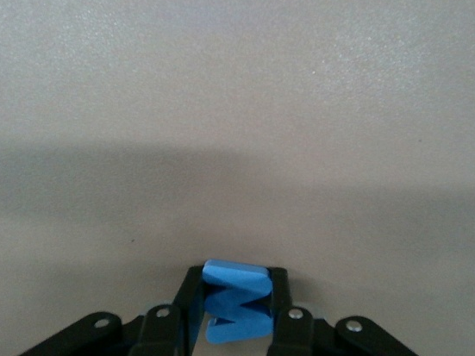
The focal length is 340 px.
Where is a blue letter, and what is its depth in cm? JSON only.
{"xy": [232, 302], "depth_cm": 14.6}
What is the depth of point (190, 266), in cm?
15.5
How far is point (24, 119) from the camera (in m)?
0.143
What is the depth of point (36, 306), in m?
0.157
